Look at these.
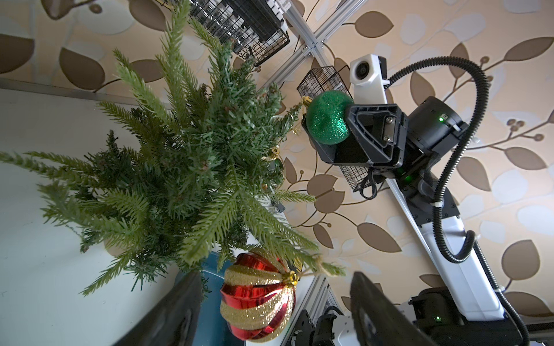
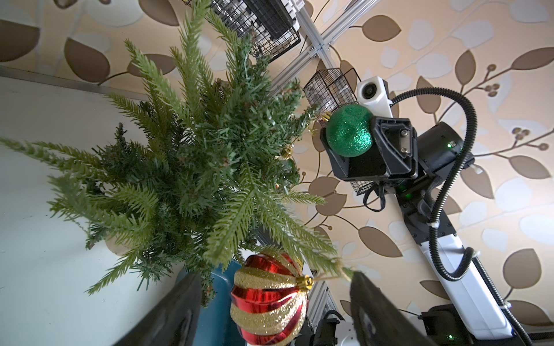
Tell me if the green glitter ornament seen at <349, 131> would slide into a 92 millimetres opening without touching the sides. yes
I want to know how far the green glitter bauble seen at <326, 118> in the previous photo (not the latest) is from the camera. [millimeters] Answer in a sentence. The z-distance from the camera to the green glitter bauble seen at <326, 118> in the previous photo (not the latest) is 226 millimetres.
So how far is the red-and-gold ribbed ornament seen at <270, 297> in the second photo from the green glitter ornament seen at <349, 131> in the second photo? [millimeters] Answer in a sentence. The distance separating the red-and-gold ribbed ornament seen at <270, 297> in the second photo and the green glitter ornament seen at <349, 131> in the second photo is roughly 183 millimetres.
